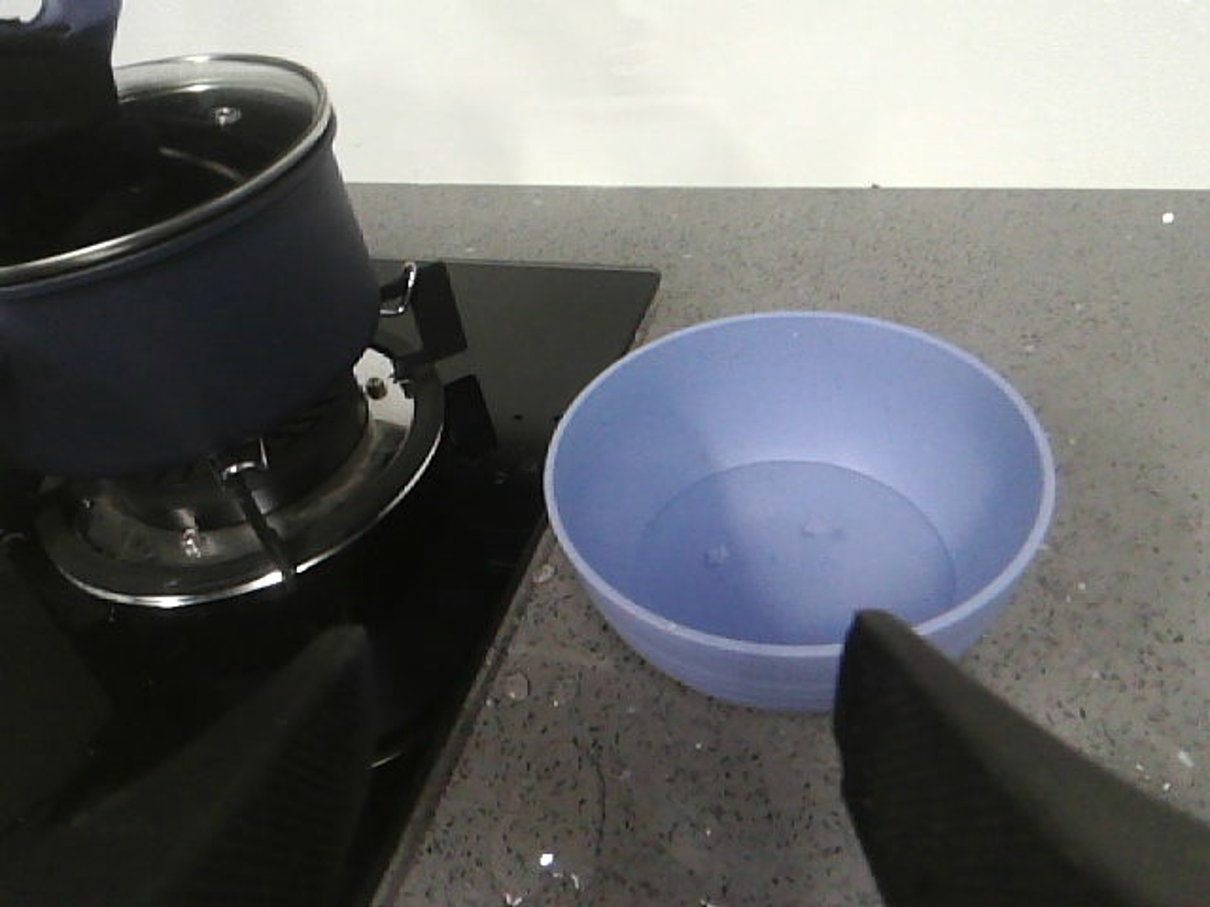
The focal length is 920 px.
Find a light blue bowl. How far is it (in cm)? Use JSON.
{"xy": [804, 501], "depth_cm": 34.3}
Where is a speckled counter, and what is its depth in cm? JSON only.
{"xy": [1059, 246], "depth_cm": 46.6}
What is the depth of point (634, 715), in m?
0.30
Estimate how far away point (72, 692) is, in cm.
33.1
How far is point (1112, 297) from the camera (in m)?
0.43
